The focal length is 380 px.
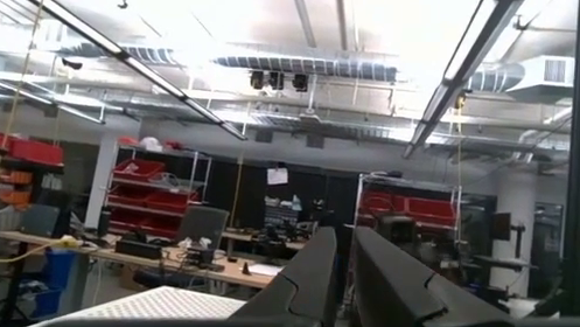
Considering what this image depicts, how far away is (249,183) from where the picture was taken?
186.15 inches

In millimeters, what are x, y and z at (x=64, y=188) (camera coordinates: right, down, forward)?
(-1620, 184, 2800)

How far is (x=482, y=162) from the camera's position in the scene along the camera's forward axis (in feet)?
14.881

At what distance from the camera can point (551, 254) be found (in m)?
4.080

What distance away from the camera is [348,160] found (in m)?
4.768

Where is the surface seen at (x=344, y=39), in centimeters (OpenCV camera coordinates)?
(52.9, -118.4, 363.8)

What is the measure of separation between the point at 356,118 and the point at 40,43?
3.621m

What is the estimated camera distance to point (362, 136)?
190.22 inches

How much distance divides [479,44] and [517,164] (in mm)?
2569

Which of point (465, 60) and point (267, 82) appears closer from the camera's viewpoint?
point (465, 60)

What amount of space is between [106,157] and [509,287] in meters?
4.902

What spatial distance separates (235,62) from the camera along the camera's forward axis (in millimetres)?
4003

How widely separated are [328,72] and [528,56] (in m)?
1.890

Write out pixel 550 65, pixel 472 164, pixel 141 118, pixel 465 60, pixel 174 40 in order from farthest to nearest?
pixel 141 118, pixel 472 164, pixel 174 40, pixel 550 65, pixel 465 60

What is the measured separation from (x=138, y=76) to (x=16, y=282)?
9.489 feet

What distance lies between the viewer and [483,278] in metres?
3.474

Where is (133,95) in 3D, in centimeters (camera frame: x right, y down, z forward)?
(-204.2, -88.9, 511.3)

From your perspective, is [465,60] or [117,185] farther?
[117,185]

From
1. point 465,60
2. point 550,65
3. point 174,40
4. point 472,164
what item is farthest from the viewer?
point 472,164

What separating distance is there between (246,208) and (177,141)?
1.340 m

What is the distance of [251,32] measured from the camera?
3.824 meters

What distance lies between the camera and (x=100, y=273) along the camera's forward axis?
260.2 cm

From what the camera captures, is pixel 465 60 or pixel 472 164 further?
pixel 472 164
